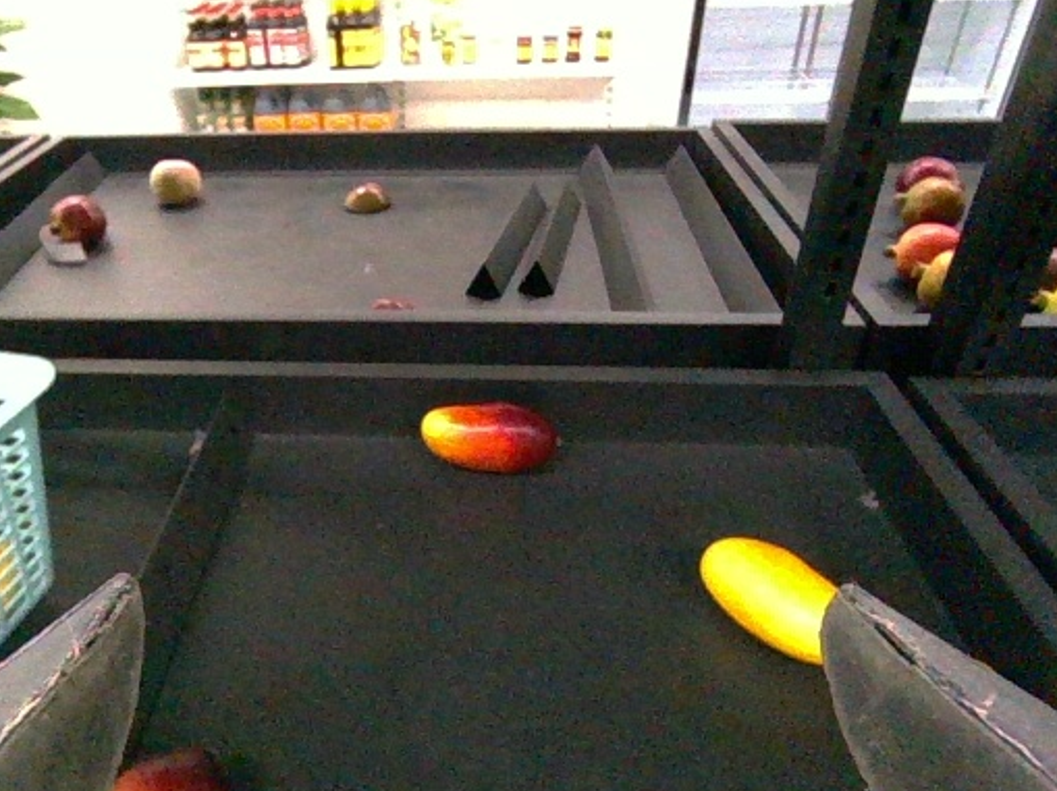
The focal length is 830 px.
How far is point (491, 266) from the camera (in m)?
1.093
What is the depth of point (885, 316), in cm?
83.8
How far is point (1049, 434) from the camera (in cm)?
74.9
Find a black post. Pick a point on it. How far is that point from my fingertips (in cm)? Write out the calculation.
Where the fingertips would meet: pixel (478, 611), depth ≈ 10.0 cm
Black post: pixel (858, 108), depth ≈ 65.4 cm
Ahead = object depth - fingertip depth = 65.4 - 10.0 = 55.4 cm
Right of the fingertips ≈ 34.7 cm
Down from the fingertips ≈ -27.5 cm
Straight-line distance = √(ahead² + right² + down²) = √(55.4² + 34.7² + (-27.5)²) = 70.9 cm
